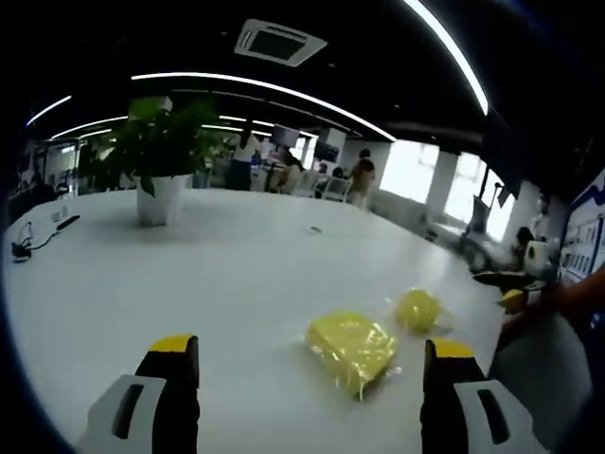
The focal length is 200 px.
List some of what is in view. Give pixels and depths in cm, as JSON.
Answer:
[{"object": "rectangular block", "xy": [351, 345], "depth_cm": 16.7}, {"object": "potted plant", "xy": [160, 160], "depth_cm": 35.7}, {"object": "white table", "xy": [236, 274], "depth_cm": 31.7}, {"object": "round block", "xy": [418, 310], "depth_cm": 24.6}]

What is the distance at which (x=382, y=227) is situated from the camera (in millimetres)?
929

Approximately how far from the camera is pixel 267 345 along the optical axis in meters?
0.194

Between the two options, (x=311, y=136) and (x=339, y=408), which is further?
(x=311, y=136)

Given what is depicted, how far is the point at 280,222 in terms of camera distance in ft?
2.113

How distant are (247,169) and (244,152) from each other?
0.251m

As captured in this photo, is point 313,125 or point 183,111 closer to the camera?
point 183,111

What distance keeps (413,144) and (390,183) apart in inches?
52.55

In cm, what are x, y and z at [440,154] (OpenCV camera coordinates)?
(341.9, -194.8, 394.6)

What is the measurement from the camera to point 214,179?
2756 millimetres

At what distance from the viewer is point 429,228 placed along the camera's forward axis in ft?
7.245

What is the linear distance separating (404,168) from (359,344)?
221.04 inches

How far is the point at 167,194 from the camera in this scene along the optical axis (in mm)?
403

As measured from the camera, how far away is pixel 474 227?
0.821 metres

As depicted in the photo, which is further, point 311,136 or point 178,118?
point 311,136

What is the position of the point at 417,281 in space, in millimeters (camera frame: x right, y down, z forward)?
(290, 131, 435)

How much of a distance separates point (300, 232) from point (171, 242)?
357mm

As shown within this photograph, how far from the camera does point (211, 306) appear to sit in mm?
231
